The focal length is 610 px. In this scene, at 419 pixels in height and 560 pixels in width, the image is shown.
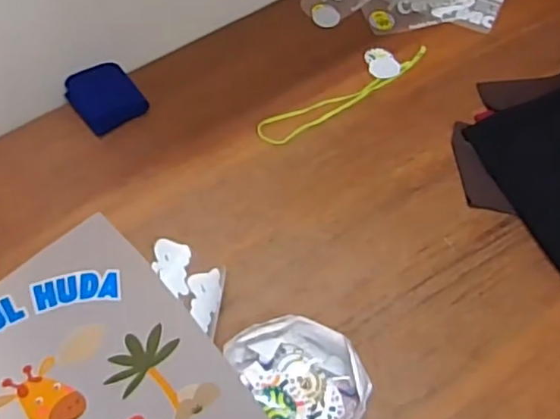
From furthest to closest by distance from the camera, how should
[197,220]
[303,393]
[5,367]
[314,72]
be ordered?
[314,72], [197,220], [303,393], [5,367]

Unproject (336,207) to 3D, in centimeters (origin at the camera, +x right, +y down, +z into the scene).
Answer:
(9.2, -0.2, 98.9)

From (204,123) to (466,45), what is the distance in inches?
21.70

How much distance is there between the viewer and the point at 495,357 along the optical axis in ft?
2.868

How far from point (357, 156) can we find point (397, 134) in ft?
0.293

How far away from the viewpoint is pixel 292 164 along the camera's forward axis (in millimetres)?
1033

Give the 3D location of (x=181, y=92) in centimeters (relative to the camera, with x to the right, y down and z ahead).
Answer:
(-18.2, -21.8, 113.0)

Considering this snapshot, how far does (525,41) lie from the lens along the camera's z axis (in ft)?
3.995

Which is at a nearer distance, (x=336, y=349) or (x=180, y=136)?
(x=336, y=349)

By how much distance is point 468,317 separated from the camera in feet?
2.967

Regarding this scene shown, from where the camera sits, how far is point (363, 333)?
0.880m

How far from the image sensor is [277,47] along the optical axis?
1192 mm

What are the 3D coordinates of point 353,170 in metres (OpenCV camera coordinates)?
(0.124, -0.065, 1.027)

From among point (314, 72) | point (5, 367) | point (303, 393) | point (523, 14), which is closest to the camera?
point (5, 367)

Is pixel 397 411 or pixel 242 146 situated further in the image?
pixel 242 146

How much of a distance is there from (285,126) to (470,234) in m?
0.362

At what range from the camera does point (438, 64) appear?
1173 millimetres

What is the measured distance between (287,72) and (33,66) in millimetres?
450

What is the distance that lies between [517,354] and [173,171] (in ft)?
2.010

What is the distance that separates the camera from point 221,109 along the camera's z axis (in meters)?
1.103

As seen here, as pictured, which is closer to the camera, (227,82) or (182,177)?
(182,177)

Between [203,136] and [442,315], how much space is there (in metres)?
0.501

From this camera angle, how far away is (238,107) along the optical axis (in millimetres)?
1102
